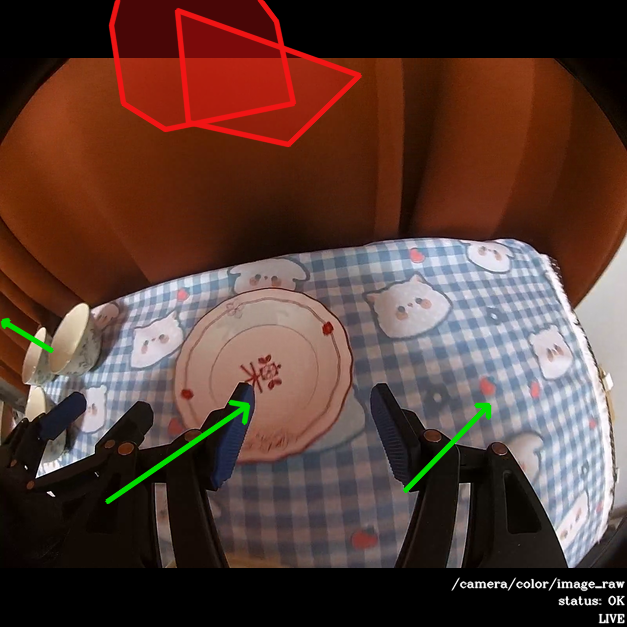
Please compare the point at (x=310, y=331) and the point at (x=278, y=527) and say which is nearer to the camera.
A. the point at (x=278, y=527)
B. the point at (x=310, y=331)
A.
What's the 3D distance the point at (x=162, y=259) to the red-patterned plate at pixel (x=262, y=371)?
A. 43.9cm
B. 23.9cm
B.
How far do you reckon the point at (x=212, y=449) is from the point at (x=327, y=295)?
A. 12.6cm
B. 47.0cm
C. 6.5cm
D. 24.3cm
D.
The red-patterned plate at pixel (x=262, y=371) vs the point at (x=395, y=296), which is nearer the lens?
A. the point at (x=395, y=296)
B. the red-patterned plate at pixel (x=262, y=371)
B.
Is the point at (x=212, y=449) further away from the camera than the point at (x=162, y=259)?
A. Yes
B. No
B.
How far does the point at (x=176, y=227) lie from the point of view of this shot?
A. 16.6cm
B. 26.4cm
B.
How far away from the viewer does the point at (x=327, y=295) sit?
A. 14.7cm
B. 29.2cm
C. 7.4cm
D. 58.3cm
B.
